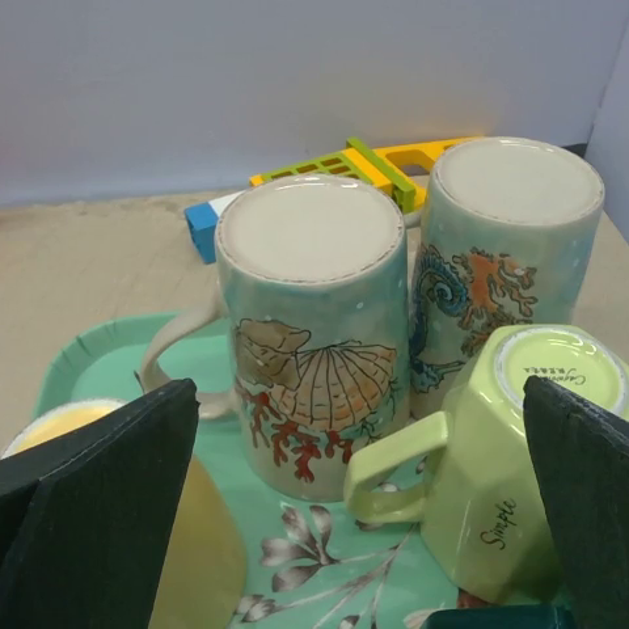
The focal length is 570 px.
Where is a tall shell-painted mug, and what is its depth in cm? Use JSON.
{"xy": [319, 341], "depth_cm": 21.4}
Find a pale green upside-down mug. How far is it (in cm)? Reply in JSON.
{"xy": [480, 459], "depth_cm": 20.3}
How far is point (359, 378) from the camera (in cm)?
23.2
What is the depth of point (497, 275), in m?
0.237
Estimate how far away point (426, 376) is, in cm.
29.6
